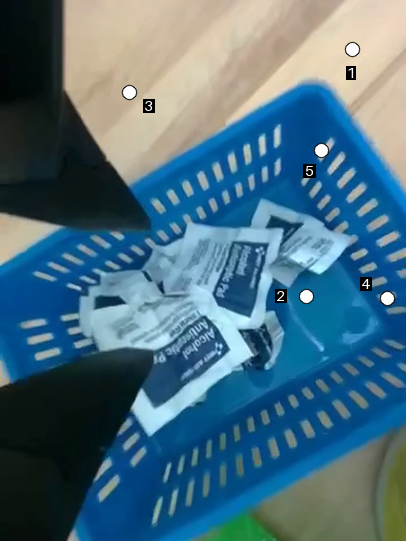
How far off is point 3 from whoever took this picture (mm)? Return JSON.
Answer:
{"estimate_mm": 195}
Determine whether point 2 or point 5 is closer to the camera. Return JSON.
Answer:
{"estimate": "point 5"}
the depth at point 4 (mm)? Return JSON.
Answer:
{"estimate_mm": 153}
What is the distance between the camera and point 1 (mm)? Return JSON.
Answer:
{"estimate_mm": 179}
